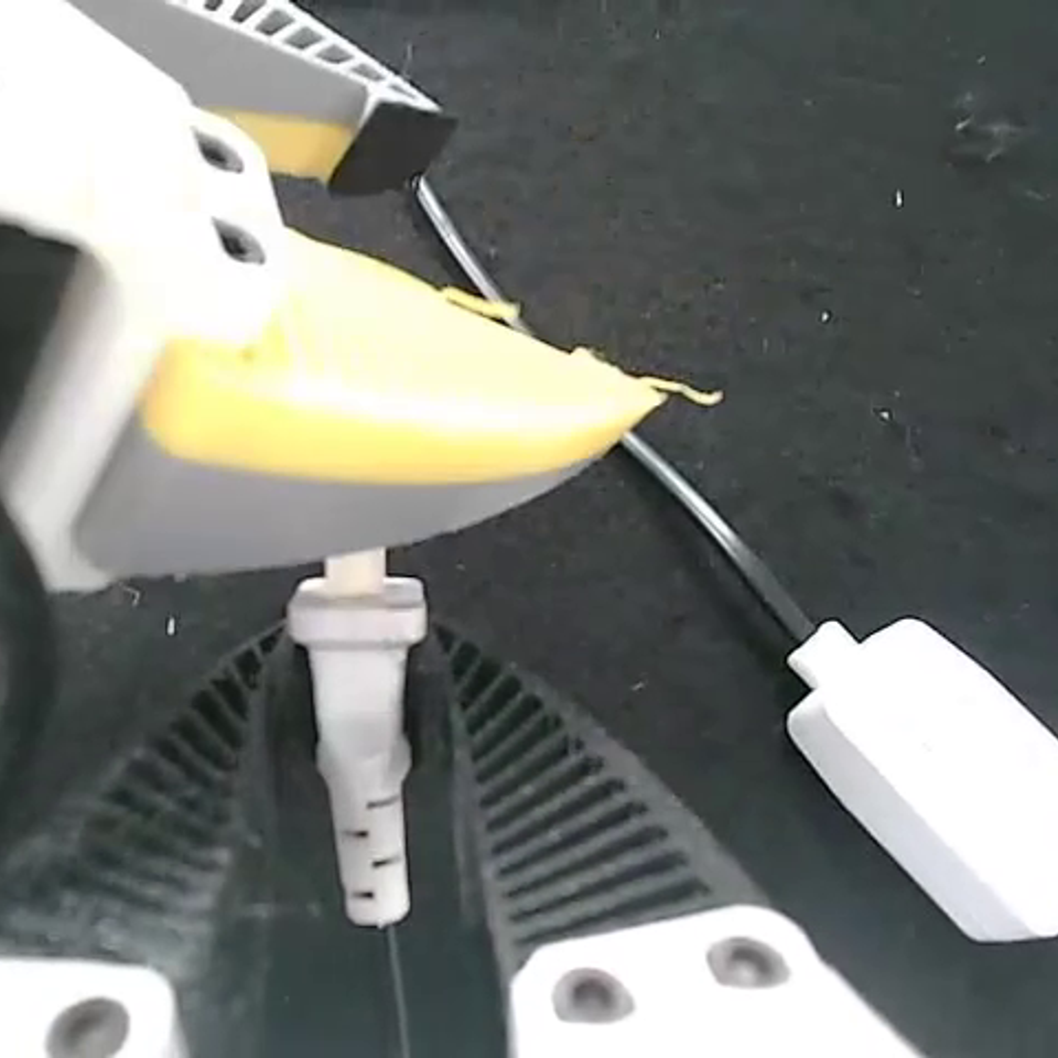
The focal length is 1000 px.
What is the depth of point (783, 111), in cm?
24.5
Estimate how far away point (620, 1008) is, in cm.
7.4
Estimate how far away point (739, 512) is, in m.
0.20
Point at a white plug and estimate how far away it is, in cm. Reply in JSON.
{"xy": [999, 821], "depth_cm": 15.9}
